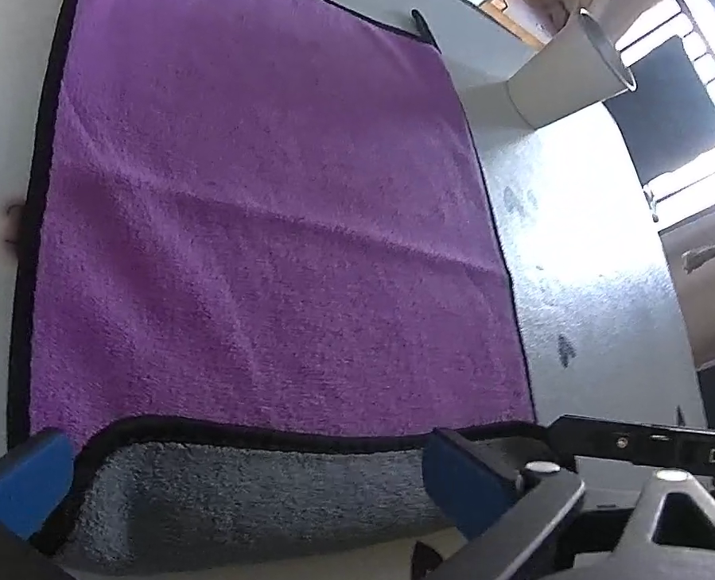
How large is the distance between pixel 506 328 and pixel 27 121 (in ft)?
0.938

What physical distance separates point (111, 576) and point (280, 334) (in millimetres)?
118

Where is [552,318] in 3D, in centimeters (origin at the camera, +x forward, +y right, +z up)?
(41.4, 14.2, -2.0)

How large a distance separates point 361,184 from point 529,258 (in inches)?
6.52

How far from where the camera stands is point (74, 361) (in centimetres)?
17.9

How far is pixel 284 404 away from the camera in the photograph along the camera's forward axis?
23.1cm

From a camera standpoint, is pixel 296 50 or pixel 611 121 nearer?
pixel 296 50

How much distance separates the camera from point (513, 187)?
445mm

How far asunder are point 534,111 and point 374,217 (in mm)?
279

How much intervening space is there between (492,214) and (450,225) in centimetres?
5.7

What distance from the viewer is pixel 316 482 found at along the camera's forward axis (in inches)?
8.42

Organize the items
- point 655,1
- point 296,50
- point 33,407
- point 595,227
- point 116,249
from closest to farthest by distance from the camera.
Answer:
1. point 33,407
2. point 116,249
3. point 296,50
4. point 595,227
5. point 655,1

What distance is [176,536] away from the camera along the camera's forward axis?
168mm

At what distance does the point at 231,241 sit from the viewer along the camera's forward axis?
0.794 feet

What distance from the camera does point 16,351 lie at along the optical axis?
0.169m

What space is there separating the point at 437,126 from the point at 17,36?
0.883 feet

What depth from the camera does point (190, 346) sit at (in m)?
0.212

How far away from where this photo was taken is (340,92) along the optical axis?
333 mm

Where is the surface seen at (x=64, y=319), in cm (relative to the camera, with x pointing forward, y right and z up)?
(18.2, -9.8, -1.0)

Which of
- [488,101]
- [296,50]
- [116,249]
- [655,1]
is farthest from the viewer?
[655,1]

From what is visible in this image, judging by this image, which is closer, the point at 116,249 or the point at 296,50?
the point at 116,249

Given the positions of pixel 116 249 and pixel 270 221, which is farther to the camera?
pixel 270 221

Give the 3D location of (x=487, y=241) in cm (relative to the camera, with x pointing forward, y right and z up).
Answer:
(38.0, 8.5, 3.1)
